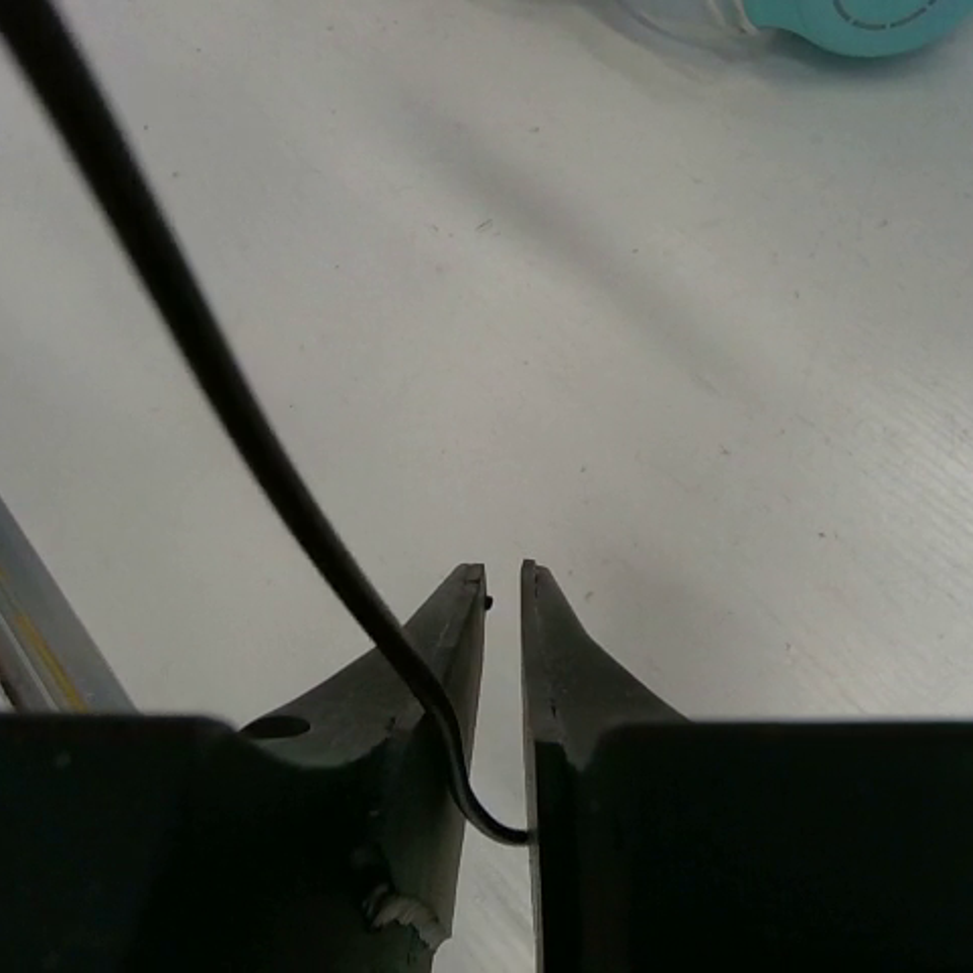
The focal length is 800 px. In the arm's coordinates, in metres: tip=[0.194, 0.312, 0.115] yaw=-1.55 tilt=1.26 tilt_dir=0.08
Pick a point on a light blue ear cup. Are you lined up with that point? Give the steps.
Light blue ear cup: at (860, 29)
Where the gripper would land, going straight down: (577, 668)
Gap right in the picture ≈ 0.102 m
Gap up in the picture ≈ 0.200 m
Picture right, in the arm's axes = (cos(yaw), sin(yaw)) = (cos(-1.55), sin(-1.55)) = (0.021, -1.000)
Picture up, in the arm's axes = (-sin(yaw), cos(yaw)) = (1.000, 0.021)
Move = gap right × picture right + gap up × picture up = 0.102 × (0.021, -1.000) + 0.200 × (1.000, 0.021) = (0.202, -0.098) m
Target = tip + move = (0.194, 0.312) + (0.202, -0.098) = (0.396, 0.214) m
Length of the move = √(0.202² + (-0.098)²) = 0.225 m
Lined up (within 0.02 m)? 0.225 ≥ 0.02, so no
